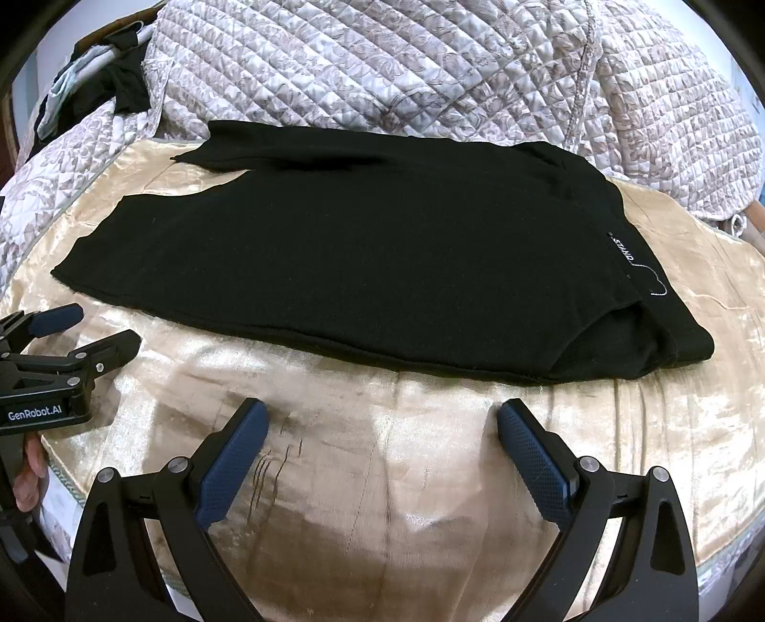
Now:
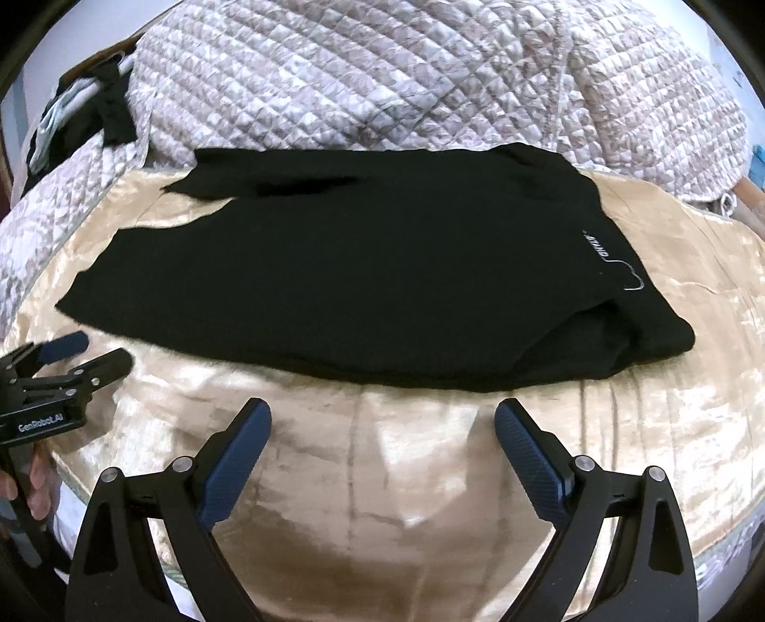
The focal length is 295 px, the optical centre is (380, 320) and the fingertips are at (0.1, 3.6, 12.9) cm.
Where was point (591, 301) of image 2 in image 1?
[620, 302]
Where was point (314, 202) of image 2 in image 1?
[336, 179]
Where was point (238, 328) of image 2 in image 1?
[255, 302]
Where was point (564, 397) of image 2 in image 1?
[600, 395]
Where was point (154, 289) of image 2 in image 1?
[159, 257]
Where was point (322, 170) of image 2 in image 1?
[343, 149]
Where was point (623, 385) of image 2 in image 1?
[650, 387]
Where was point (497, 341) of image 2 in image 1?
[535, 334]
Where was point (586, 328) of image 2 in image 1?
[617, 329]
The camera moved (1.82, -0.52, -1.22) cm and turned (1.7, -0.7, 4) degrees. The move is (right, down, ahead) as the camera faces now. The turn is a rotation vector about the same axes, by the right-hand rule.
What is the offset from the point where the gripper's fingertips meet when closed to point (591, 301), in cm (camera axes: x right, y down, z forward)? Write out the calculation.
Same point in image 1: (620, 302)
Lens distortion: too large to triangulate
Depth ≈ 14.3 cm
Right of the camera ≈ 12.6 cm
Down from the camera ≈ -1.2 cm
Offset = (right, down, depth) − fingertips = (12.6, -1.2, 14.3) − (0.1, 3.6, 12.9) = (12.5, -4.8, 1.4) cm
If I closed now, would that point be between the fingertips? no
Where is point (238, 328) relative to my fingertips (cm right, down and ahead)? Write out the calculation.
Same point in image 1: (255, 302)
Lens distortion: too large to triangulate
Depth ≈ 15.2 cm
Right of the camera ≈ -8.0 cm
Down from the camera ≈ 0.4 cm
Offset = (right, down, depth) − fingertips = (-8.0, 0.4, 15.2) − (0.1, 3.6, 12.9) = (-8.1, -3.2, 2.3) cm
If I closed now, would that point be between the fingertips? no
